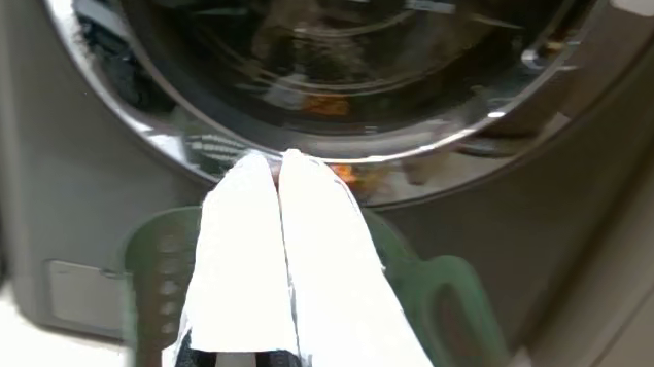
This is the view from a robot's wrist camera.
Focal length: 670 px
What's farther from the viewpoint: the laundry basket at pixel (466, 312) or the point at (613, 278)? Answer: the point at (613, 278)
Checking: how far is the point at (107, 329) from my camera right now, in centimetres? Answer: approximately 82.5cm
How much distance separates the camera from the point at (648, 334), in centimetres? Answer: approximately 84.9cm
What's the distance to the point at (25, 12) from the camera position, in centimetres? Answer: approximately 56.1cm
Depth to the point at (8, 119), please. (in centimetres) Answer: approximately 63.4cm
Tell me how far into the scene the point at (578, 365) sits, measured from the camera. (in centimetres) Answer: approximately 89.6cm
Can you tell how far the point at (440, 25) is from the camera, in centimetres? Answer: approximately 59.9cm
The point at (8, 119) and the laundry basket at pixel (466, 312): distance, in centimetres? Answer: approximately 47.3cm
